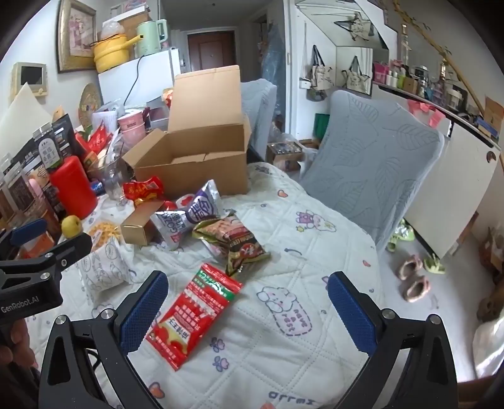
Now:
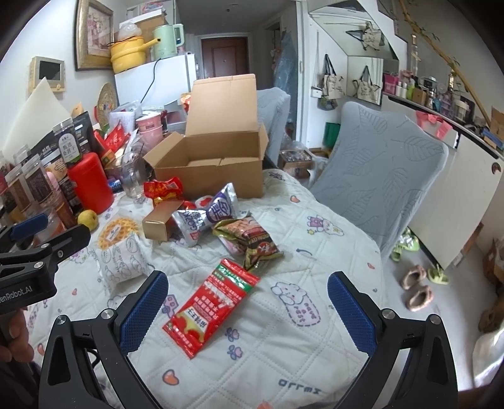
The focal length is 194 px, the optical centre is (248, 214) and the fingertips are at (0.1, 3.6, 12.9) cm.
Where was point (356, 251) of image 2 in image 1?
[349, 248]
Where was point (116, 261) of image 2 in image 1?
[95, 269]
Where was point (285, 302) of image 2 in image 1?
[272, 310]
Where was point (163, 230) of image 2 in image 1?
[142, 234]
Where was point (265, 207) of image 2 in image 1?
[250, 203]
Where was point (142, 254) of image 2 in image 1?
[123, 260]
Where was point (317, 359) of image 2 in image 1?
[309, 370]
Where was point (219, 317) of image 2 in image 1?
[201, 328]
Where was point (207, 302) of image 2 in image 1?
[188, 311]
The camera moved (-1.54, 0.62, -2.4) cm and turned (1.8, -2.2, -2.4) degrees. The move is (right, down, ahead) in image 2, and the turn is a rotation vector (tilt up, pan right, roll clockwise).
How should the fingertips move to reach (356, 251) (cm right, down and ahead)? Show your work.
Same point in image 1: (349, 248)
Lens distortion: too large to triangulate
Depth by eye ≈ 30.2 cm
Right of the camera ≈ 19.1 cm
Down from the camera ≈ 6.6 cm
From the fingertips = (right, down, depth) − fingertips = (19.1, 6.6, 30.2) − (0.1, 3.6, 12.9) = (19.0, 3.0, 17.3) cm
Between the fingers? no
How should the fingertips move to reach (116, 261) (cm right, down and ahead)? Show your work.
Same point in image 1: (95, 269)
Lens distortion: too large to triangulate
Depth by eye ≈ 24.2 cm
Right of the camera ≈ -20.3 cm
Down from the camera ≈ 7.2 cm
From the fingertips = (right, down, depth) − fingertips = (-20.3, 7.2, 24.2) − (0.1, 3.6, 12.9) = (-20.4, 3.6, 11.3) cm
Between the fingers? no
